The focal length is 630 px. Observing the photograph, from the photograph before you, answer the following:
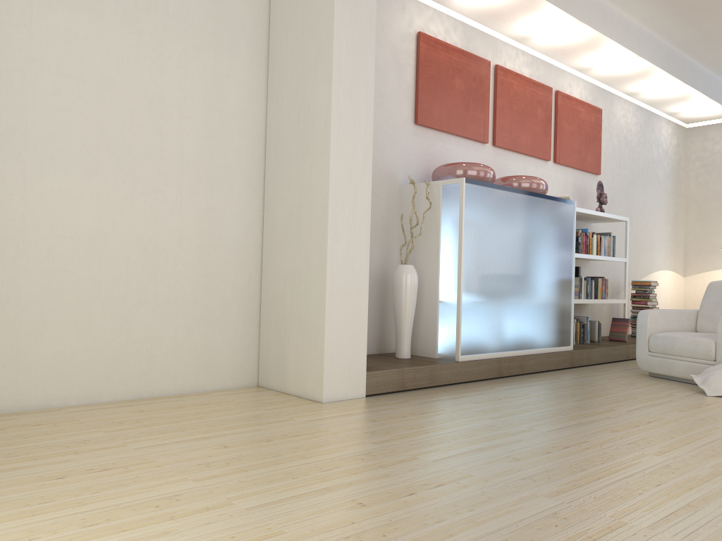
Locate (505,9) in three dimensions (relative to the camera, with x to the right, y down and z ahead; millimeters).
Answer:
(1298, -2352, 5630)

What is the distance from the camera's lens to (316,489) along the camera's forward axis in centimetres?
222

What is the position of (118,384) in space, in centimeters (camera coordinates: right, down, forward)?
(-143, 68, 369)

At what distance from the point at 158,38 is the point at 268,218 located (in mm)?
1313

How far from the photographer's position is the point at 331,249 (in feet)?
12.6

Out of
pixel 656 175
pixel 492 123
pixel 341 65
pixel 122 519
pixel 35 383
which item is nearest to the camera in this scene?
pixel 122 519

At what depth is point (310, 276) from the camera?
3.93 meters

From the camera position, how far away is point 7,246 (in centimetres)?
329

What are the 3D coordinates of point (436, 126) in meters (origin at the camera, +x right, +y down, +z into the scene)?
(0.67, -1.27, 5.49)

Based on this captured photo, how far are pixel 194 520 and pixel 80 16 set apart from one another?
9.64ft

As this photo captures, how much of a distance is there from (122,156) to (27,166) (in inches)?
20.6

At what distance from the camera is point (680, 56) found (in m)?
7.39

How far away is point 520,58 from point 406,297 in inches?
125

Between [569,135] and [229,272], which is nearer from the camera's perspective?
[229,272]

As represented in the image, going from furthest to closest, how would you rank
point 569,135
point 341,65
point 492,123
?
point 569,135 → point 492,123 → point 341,65

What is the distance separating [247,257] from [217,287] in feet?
1.00

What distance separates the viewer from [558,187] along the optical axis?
22.7 feet

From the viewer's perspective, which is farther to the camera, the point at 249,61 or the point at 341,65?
the point at 249,61

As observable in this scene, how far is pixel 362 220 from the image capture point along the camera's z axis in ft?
13.1

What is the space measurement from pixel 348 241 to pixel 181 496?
6.92ft

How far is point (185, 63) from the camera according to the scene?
156 inches

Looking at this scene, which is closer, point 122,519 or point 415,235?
point 122,519

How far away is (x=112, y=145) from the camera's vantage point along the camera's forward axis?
3.65 metres
